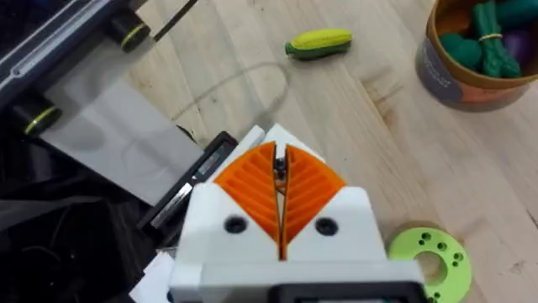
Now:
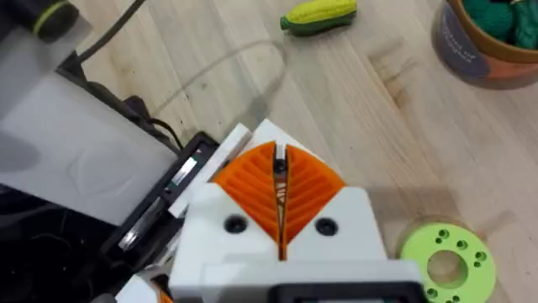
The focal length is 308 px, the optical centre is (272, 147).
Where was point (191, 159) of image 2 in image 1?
[215, 153]
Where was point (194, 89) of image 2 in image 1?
[205, 103]
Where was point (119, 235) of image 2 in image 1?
[152, 214]
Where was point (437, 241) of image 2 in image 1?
[420, 242]
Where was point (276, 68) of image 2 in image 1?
[280, 87]
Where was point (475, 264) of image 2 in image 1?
[453, 264]
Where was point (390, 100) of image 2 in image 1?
[379, 118]
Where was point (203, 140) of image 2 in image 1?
[225, 138]
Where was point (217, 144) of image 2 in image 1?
[236, 142]
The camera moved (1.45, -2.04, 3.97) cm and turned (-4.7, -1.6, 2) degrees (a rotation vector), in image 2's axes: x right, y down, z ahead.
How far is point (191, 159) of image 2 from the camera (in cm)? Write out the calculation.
In image 1: (215, 153)
Lens distortion: small
Corrected for the turn = (215, 153) rotated by (4.7, 1.6, -2) degrees = (224, 130)
Disparity in x = 224 − 191 = 33 px
Pixels from centre = 224 − 272 = -48 px
Depth = (focal length × move right − pixels from centre × move ahead) ÷ disparity = (308 × 1.45 − (-48) × 3.97) ÷ 33 = (446.6 − (-190.56)) ÷ 33 = 637.16 ÷ 33 = 19.3 cm
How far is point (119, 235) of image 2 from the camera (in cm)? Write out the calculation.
In image 1: (152, 214)
Lens distortion: small
Corrected for the turn = (152, 214) rotated by (4.7, 1.6, -2) degrees = (165, 191)
Disparity in x = 165 − 119 = 46 px
Pixels from centre = 165 − 272 = -107 px
Depth = (focal length × move right − pixels from centre × move ahead) ÷ disparity = (308 × 1.45 − (-107) × 3.97) ÷ 46 = (446.6 − (-424.79)) ÷ 46 = 871.39 ÷ 46 = 18.9 cm
